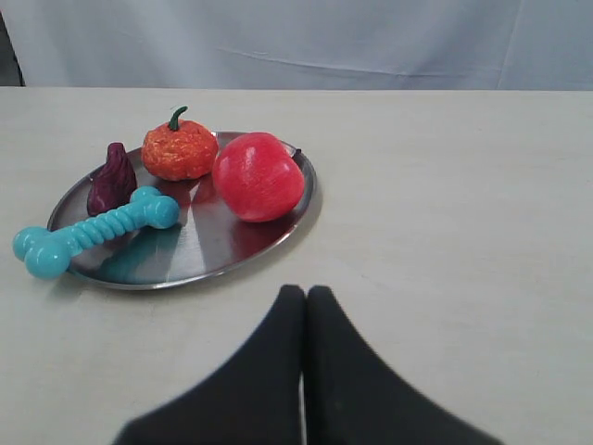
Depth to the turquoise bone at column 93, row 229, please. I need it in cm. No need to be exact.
40 cm
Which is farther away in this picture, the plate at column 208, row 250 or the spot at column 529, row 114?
The spot at column 529, row 114
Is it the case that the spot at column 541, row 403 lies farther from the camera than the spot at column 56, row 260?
No
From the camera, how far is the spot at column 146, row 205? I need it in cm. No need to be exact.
43 cm
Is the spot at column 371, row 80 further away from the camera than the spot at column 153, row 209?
Yes
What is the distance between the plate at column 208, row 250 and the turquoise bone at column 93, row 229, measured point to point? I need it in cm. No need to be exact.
10 cm
